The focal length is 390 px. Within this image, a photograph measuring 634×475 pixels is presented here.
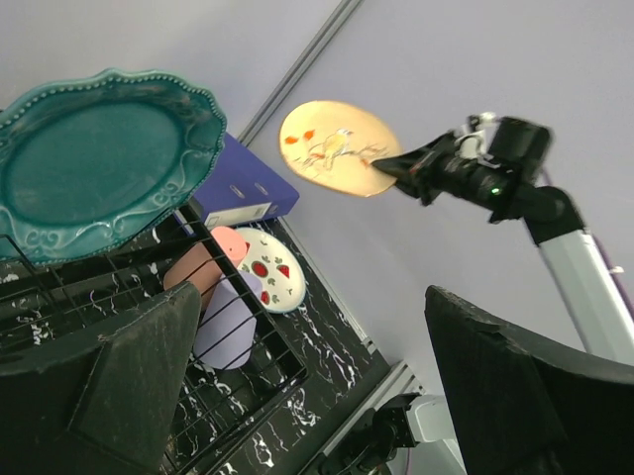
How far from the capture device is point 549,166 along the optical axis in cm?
74.0

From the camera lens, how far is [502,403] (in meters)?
0.09

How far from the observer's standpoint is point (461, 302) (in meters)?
0.12

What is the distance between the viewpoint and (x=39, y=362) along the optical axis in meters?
0.07

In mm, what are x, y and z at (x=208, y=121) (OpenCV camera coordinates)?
(-91, -99, 318)

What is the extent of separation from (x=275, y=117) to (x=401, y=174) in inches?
22.45

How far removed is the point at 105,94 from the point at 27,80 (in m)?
0.53

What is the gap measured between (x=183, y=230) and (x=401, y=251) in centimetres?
49.3

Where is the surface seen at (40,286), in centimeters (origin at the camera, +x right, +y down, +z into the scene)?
(-33.1, 5.4, 45.4)

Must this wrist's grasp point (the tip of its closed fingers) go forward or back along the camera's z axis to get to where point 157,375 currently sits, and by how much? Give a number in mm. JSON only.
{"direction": "back", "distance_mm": 42}

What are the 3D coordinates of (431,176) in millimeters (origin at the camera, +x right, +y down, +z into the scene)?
(165, -94, 564)

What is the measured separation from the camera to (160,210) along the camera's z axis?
383mm

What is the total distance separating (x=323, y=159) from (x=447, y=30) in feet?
1.48

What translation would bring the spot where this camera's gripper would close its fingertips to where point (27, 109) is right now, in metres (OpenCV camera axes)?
(-0.156, -0.091, 0.057)

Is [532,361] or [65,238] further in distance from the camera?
[65,238]

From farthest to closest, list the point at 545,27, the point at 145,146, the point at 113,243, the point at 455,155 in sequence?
the point at 545,27 → the point at 455,155 → the point at 113,243 → the point at 145,146

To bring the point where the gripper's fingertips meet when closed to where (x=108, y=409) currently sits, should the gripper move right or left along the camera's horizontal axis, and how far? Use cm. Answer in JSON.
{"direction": "left", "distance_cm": 4.3}

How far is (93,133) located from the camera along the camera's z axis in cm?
26.7

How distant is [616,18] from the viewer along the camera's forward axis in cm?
65.9

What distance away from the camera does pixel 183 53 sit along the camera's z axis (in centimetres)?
74.3

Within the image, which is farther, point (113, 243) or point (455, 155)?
point (455, 155)

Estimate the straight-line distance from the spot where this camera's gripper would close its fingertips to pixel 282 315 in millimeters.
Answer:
638

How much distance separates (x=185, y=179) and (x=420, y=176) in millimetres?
337

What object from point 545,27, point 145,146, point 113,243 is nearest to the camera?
point 145,146

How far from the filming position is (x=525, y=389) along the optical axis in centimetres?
7.9

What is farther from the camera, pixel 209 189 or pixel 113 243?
pixel 209 189

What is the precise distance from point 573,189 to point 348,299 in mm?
534
